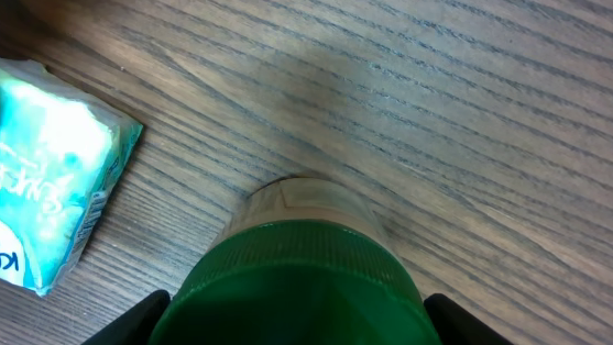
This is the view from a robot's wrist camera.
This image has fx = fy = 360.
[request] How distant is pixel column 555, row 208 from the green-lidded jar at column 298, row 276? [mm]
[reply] 135
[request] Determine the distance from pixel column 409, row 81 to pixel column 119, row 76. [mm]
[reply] 117
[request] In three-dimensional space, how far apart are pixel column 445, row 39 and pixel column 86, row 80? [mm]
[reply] 144
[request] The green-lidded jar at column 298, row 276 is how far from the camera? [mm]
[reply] 68
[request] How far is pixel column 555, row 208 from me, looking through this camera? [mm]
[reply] 150
